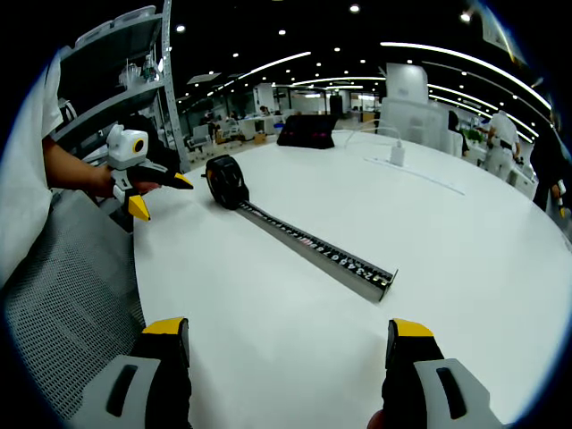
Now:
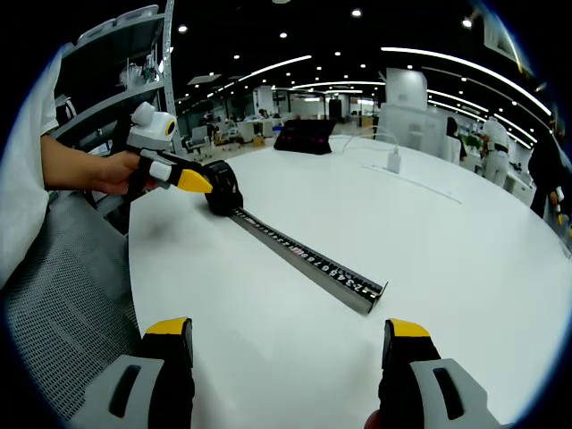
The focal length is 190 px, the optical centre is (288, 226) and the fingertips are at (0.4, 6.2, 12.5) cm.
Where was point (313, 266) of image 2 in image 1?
[322, 256]
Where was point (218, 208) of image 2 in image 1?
[224, 202]
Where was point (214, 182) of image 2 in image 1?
[220, 176]
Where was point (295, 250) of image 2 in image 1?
[304, 241]
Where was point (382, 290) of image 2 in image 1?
[393, 277]
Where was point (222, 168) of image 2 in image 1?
[228, 162]
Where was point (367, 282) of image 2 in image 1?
[377, 270]
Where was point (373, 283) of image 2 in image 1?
[383, 271]
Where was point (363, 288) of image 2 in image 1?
[373, 276]
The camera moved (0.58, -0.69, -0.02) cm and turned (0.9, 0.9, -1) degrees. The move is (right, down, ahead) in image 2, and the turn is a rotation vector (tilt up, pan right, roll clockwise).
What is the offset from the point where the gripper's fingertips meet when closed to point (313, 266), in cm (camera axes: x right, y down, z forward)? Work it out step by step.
Match in image 1: (322, 256)
Lens distortion: small
With the camera's turn undone = (322, 256) rotated by (-0.9, -0.9, 1) degrees = (318, 260)
Shift in y = 260 - 266 = -6 px, too small to triangulate
Depth by eye: about 18.6 cm
Right of the camera = (x - centre x) * depth / focal length = (313 - 288) * 18.6 / 190 = 2.4 cm
Down from the camera = (y - centre y) * depth / focal length = (266 - 226) * 18.6 / 190 = 3.9 cm
From the fingertips = (right, down, depth) - fingertips = (2.4, 3.9, 18.6) - (0.4, 6.2, 12.5) = (2.0, -2.3, 6.1) cm
Between the fingers? no
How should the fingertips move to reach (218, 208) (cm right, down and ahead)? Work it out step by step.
Match in image 1: (224, 202)
Lens distortion: small
With the camera's turn undone = (224, 202) rotated by (-0.9, -0.9, 1) degrees = (221, 204)
Shift in y = 204 - 208 = -4 px, too small to triangulate
Depth by eye: about 31.2 cm
Right of the camera: about -12.2 cm
Down from the camera: about -3.2 cm
From the fingertips = (right, down, depth) - fingertips = (-12.2, -3.2, 31.2) - (0.4, 6.2, 12.5) = (-12.6, -9.4, 18.7) cm
Between the fingers? no
